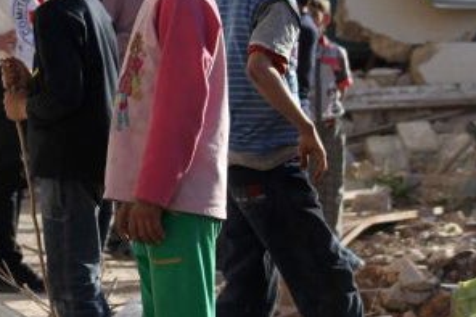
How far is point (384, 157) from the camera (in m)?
16.062
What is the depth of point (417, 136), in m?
16.188
